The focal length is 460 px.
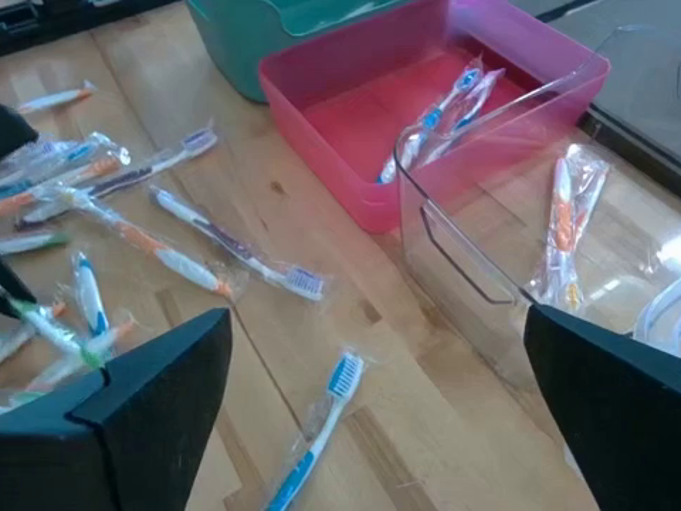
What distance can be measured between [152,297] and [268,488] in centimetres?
16.2

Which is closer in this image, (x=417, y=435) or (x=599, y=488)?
(x=599, y=488)

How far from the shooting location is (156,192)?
0.397 metres

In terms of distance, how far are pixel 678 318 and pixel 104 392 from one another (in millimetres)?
180

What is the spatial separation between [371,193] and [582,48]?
24.2 centimetres

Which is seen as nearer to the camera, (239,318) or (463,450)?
(463,450)

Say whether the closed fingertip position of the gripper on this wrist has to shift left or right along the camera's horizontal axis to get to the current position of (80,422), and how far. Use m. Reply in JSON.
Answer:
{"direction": "left", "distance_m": 0.044}

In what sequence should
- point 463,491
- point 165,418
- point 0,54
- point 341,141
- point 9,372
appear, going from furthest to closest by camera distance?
point 0,54, point 341,141, point 9,372, point 463,491, point 165,418

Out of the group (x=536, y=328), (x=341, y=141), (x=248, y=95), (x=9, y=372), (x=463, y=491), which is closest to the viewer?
(x=536, y=328)

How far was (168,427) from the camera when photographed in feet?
0.247

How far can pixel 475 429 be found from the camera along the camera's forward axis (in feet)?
0.931

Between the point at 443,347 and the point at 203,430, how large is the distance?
247 mm

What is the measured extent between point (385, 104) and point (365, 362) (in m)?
0.271

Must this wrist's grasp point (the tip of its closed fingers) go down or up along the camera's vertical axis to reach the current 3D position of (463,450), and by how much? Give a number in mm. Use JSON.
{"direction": "down", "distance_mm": 99}

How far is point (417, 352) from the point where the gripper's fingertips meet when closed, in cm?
21.4

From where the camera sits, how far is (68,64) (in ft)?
1.723

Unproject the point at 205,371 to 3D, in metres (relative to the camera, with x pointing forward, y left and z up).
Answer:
(0.089, 0.026, -0.022)

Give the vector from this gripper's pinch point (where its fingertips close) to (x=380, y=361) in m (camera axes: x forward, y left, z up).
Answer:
(0.201, -0.015, -0.053)

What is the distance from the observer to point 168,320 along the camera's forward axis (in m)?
0.333

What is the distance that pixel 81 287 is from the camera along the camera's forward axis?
34.2cm

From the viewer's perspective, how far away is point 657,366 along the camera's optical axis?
0.075 m

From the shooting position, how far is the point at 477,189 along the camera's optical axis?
0.392 metres

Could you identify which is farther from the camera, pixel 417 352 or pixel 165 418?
pixel 417 352

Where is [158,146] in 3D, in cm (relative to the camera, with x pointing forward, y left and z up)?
(43.9, 17.2, 10.3)

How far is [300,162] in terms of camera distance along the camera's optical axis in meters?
0.422

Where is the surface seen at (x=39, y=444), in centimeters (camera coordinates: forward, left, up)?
(4.7, 3.1, -1.9)

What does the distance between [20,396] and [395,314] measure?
0.247 m
